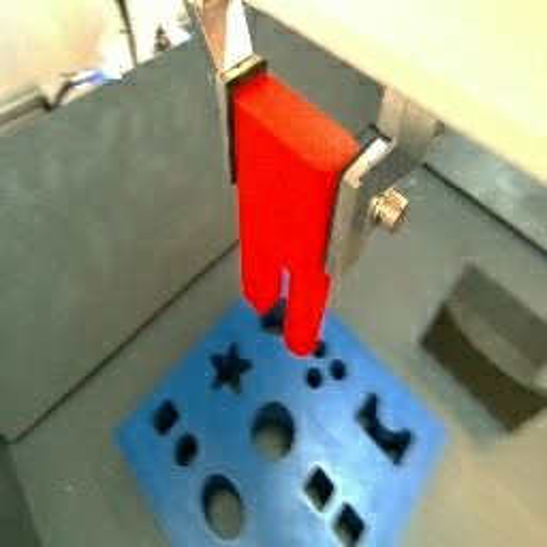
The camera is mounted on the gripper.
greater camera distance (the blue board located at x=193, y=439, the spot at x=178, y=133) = spot at x=178, y=133
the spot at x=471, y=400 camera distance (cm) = 38.9
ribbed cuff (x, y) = Ribbed cuff not found.
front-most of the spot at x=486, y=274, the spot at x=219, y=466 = spot at x=219, y=466
